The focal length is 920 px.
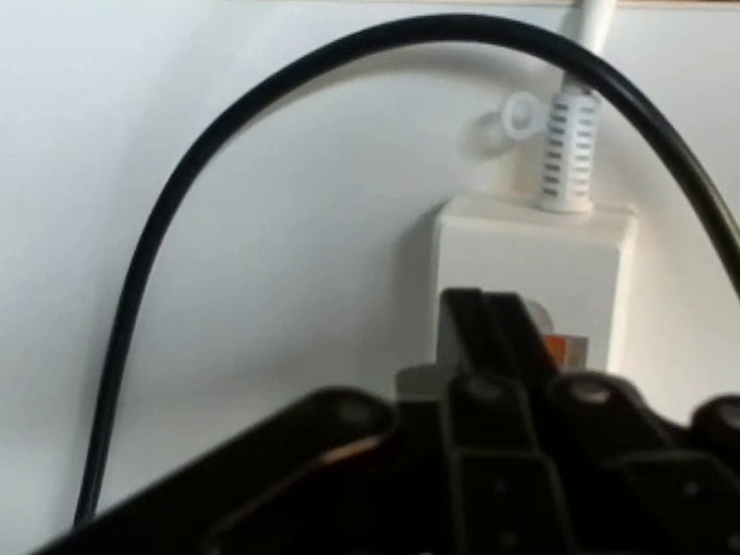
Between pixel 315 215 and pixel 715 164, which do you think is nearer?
pixel 715 164

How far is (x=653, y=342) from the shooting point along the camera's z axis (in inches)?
10.32

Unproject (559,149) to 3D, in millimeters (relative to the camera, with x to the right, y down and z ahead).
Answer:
(49, -34, 242)

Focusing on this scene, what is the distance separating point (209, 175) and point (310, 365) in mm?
69

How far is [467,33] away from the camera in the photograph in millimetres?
232

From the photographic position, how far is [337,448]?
113 millimetres

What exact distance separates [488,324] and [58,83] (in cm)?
20.0

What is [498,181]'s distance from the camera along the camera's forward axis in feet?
0.858

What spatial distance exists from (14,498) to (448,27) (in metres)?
0.249

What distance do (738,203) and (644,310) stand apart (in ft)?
0.123

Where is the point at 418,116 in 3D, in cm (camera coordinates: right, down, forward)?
(1.4, -4.6, 26.3)

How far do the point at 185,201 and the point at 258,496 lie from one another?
0.203 m

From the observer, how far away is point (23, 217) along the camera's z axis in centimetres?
31.5

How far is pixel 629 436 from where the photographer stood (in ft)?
0.391

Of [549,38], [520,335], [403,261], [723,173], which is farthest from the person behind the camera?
[403,261]

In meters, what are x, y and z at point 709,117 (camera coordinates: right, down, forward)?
(0.087, -0.041, 0.242)

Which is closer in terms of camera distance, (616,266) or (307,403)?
(307,403)

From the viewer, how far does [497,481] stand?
101mm

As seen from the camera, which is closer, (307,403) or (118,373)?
(307,403)

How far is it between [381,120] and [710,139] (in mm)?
88

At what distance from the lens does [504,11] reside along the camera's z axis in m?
0.247

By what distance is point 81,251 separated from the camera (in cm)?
31.2

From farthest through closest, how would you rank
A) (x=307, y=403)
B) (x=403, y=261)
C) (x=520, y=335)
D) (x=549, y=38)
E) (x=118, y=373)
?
(x=118, y=373) > (x=403, y=261) > (x=549, y=38) > (x=520, y=335) > (x=307, y=403)
